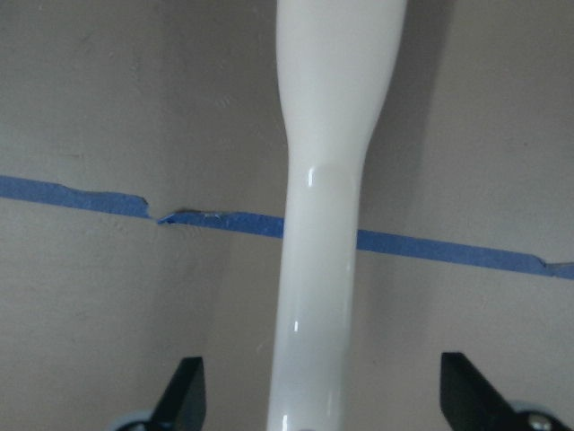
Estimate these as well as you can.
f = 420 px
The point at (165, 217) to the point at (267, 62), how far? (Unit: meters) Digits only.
0.08
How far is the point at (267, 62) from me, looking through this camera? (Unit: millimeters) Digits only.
168
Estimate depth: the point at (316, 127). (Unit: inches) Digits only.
5
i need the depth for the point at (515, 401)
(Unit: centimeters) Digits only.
22
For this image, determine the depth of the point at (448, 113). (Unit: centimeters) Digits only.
18
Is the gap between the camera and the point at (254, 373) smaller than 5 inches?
Nope
